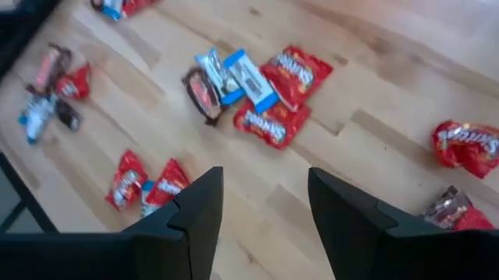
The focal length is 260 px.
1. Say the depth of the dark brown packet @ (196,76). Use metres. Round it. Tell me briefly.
Somewhere near 0.36 m.
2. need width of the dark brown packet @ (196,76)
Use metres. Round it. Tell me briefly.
0.03 m
